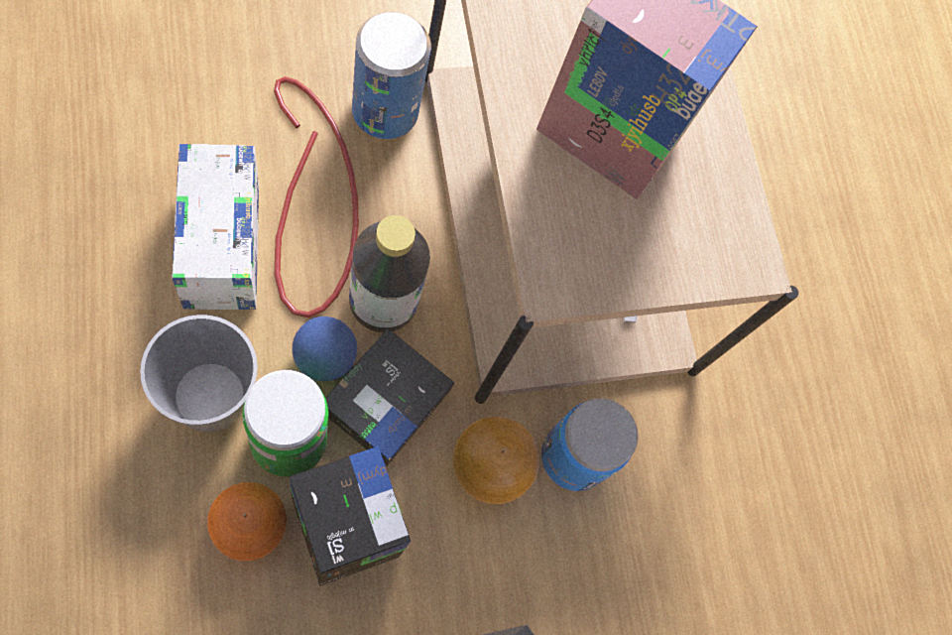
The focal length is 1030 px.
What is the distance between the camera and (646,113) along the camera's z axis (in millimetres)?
686

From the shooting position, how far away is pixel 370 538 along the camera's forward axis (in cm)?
76.3

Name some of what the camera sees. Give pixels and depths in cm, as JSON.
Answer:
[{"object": "can", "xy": [389, 73], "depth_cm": 89.3}]

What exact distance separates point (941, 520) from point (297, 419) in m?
0.610

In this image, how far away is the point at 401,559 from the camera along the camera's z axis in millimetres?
878

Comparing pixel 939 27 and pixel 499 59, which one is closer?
pixel 499 59

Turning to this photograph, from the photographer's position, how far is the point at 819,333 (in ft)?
3.301

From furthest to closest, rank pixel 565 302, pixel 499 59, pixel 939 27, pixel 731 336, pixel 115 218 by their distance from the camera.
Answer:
pixel 939 27, pixel 115 218, pixel 731 336, pixel 499 59, pixel 565 302

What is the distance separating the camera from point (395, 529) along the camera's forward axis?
0.768 metres

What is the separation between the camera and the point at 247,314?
928 millimetres

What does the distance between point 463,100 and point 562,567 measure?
0.456 m

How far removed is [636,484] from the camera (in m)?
0.930

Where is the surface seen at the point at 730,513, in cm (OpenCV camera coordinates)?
(23.2, 17.8, 93.4)

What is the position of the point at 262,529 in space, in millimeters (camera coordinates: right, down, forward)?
(-170, 168, 816)

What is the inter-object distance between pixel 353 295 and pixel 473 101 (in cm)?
24.9

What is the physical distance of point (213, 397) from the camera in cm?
89.5

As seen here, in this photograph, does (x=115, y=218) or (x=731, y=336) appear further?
(x=115, y=218)

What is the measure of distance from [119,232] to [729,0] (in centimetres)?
68.5
